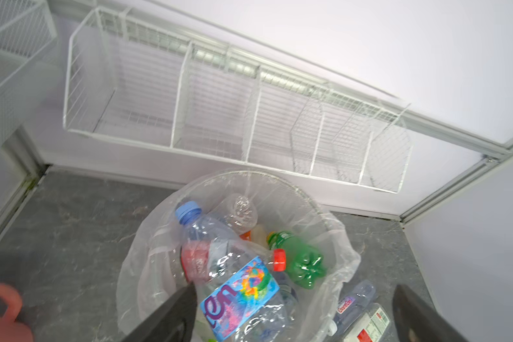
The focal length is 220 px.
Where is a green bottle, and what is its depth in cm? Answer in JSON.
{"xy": [298, 259], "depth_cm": 34.4}
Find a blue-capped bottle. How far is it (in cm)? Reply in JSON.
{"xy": [240, 297], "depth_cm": 26.0}
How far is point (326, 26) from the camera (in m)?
0.365
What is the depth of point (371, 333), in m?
0.529
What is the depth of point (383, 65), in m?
0.427
